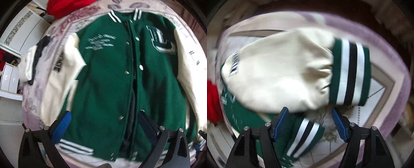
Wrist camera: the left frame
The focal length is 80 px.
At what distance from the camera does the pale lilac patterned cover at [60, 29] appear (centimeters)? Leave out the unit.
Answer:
46.4
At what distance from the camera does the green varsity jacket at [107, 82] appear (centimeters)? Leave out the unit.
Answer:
23.2
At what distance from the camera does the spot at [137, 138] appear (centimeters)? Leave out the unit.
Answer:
16.9
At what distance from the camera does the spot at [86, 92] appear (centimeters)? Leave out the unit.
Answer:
24.3
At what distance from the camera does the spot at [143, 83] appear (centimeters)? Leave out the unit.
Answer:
20.4
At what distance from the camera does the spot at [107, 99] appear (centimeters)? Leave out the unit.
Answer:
22.1
